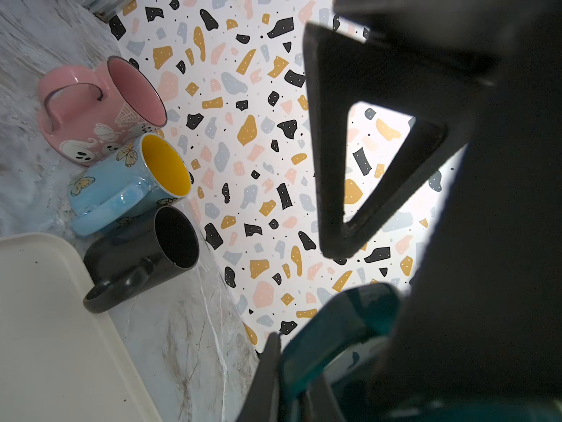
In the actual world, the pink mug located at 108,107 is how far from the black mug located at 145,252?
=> around 162 mm
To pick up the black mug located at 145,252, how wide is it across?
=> around 73 mm
